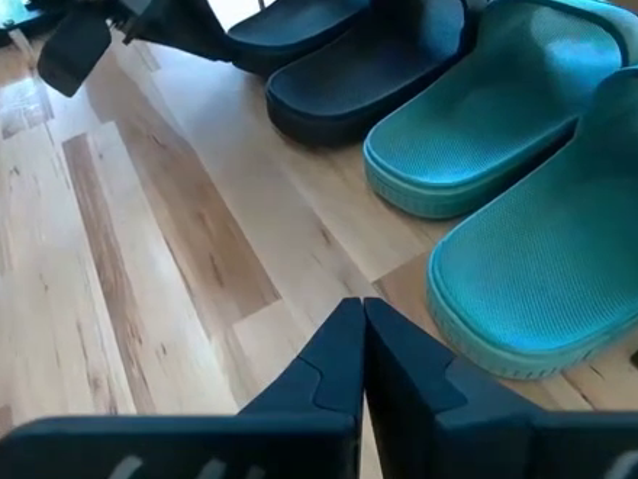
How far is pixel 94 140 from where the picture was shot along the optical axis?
36.6 centimetres

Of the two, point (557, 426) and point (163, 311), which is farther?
point (163, 311)

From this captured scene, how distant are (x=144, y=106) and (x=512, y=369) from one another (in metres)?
0.336

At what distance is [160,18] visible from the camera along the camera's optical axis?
31.9 cm

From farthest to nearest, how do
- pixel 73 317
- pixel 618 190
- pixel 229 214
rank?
pixel 229 214
pixel 73 317
pixel 618 190

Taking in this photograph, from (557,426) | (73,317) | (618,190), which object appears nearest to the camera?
(557,426)

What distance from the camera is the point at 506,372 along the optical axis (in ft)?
0.649

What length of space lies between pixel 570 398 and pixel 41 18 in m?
0.565

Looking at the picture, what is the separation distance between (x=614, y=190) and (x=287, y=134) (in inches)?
7.78

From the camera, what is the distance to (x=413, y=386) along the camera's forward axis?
6.6 cm

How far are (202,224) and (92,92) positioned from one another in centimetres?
20.9

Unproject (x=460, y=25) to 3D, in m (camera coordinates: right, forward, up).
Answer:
(0.103, 0.340, 0.156)

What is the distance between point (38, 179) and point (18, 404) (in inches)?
7.01

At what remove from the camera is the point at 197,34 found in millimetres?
345

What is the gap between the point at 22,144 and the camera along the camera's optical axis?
1.239 feet

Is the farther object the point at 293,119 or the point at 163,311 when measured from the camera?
the point at 293,119

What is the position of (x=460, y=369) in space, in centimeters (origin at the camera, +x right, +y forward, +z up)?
(2.1, 7.1, -2.0)

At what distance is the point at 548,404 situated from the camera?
0.198 m

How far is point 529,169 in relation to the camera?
0.863 ft

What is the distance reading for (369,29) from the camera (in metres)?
0.359

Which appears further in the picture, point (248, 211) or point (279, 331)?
point (248, 211)

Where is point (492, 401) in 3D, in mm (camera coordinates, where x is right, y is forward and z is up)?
(23, 62, -21)

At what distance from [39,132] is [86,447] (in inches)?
16.56
